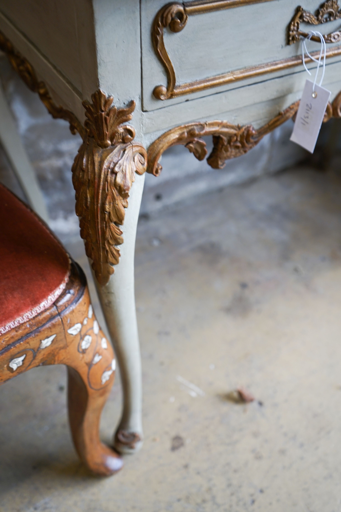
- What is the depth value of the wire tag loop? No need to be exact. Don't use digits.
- Seventy-nine centimetres
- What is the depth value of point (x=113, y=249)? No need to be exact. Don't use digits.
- Seventy-four centimetres
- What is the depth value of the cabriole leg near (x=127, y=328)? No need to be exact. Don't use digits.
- Eighty-five centimetres
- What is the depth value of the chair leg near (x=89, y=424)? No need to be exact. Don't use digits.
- Eighty-nine centimetres
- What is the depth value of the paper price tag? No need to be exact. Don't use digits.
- Eighty-one centimetres
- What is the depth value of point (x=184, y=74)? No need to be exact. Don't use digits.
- Seventy-one centimetres
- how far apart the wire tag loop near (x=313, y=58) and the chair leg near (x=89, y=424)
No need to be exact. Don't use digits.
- Fifty-nine centimetres
